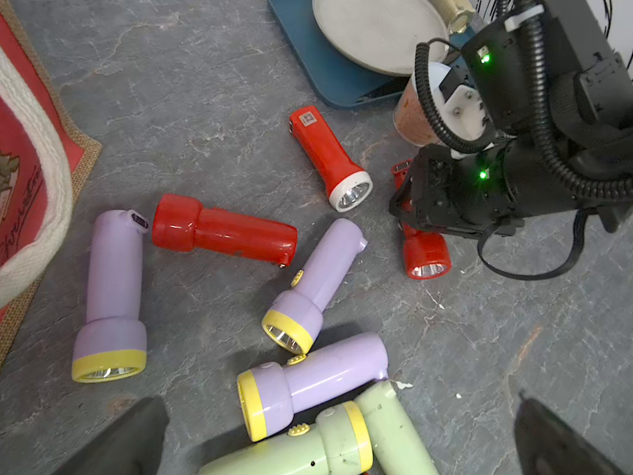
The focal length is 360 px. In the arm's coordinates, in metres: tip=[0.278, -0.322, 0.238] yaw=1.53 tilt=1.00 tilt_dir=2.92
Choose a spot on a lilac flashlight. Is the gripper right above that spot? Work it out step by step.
Lilac flashlight: pixel (280, 391)
Going straight down, the gripper lands at: (266, 417)
Error right in the picture ≈ 0.008 m
Error up in the picture ≈ 0.015 m
Picture right, in the arm's axes = (cos(yaw), sin(yaw)) = (cos(1.53), sin(1.53)) = (0.041, 0.999)
Picture up, in the arm's axes = (-sin(yaw), cos(yaw)) = (-0.999, 0.041)
Move = error right × picture right + error up × picture up = 0.008 × (0.041, 0.999) + 0.015 × (-0.999, 0.041) = (-0.015, 0.009) m
Goal = tip + move = (0.278, -0.322) + (-0.015, 0.009) = (0.263, -0.313) m
Distance to move = √((-0.015)² + 0.009²) = 0.017 m
Lined up (within 0.02 m)? 0.017 < 0.02, so yes
